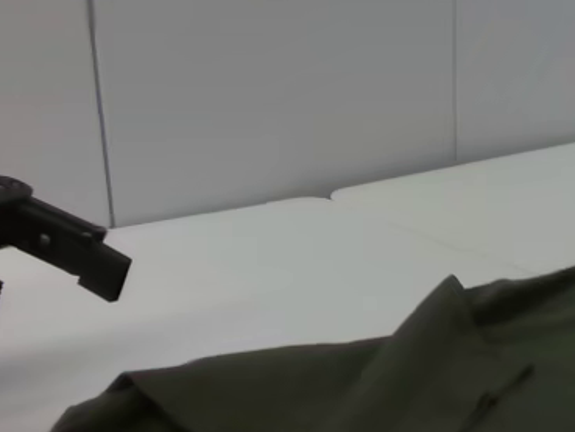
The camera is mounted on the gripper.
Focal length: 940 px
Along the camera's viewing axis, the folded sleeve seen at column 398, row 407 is 18.6 inches out.
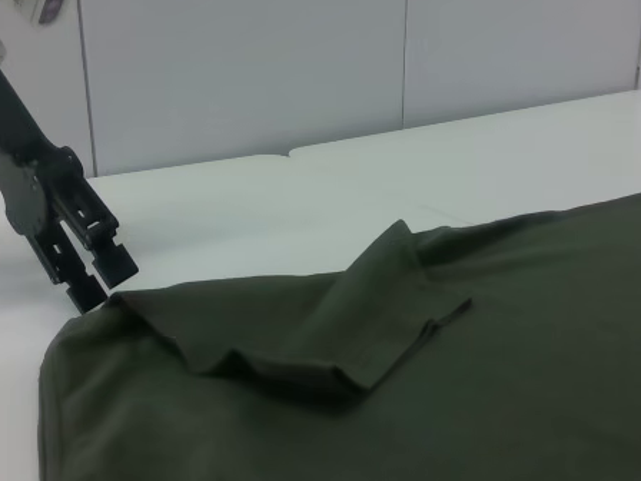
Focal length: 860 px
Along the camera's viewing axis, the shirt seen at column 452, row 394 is 17.4 inches out.
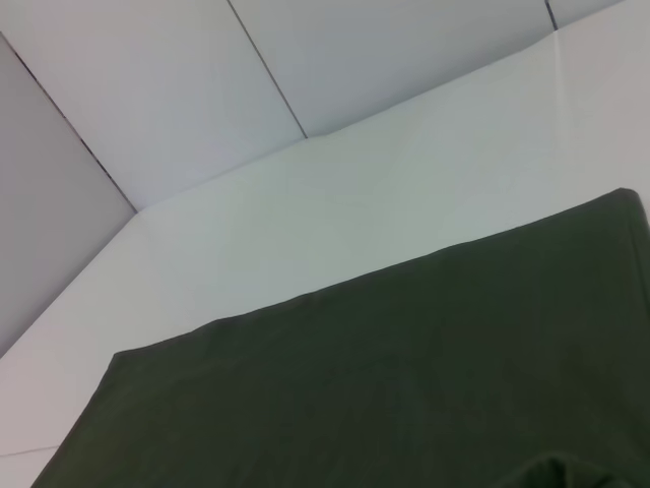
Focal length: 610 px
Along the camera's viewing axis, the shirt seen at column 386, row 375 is 16.3 inches out.
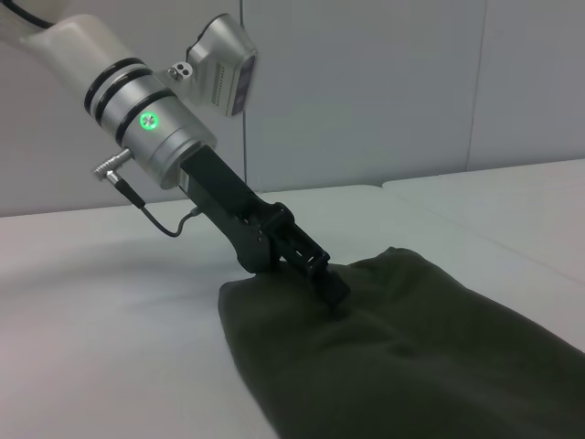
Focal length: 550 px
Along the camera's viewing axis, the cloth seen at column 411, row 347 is 15.8 inches out.
